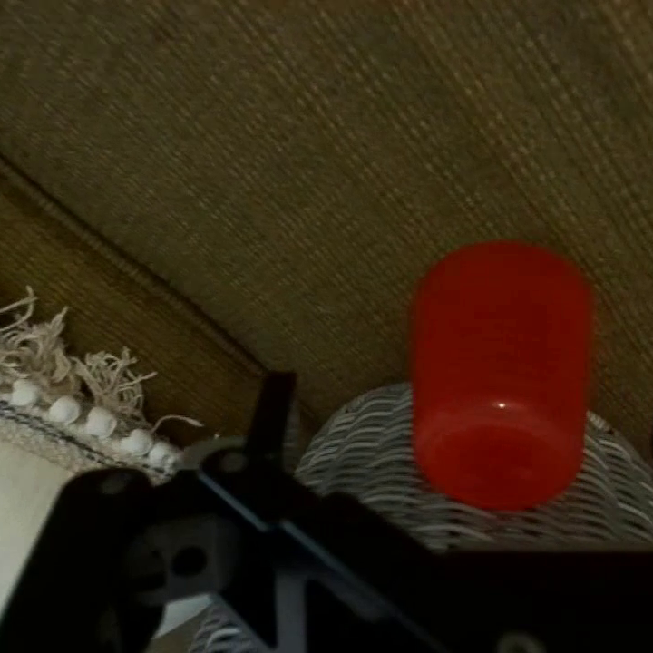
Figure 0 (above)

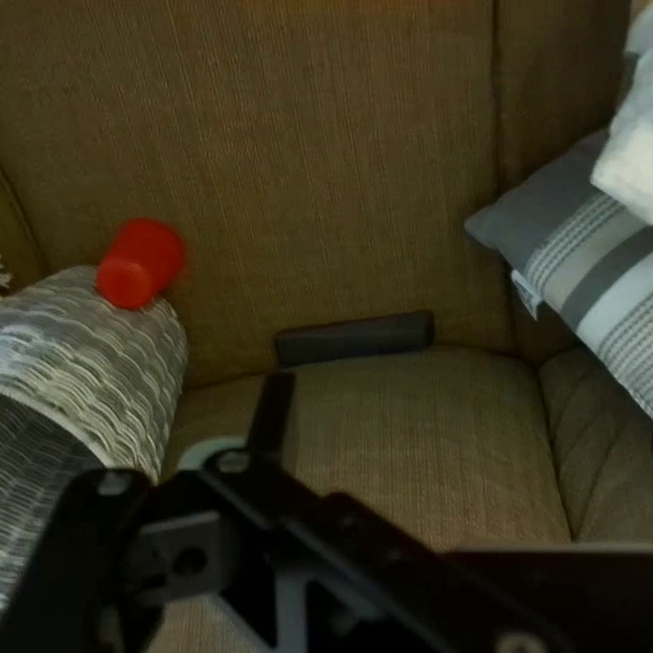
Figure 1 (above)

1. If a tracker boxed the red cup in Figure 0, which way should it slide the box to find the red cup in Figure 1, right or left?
left
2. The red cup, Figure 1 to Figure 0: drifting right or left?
right
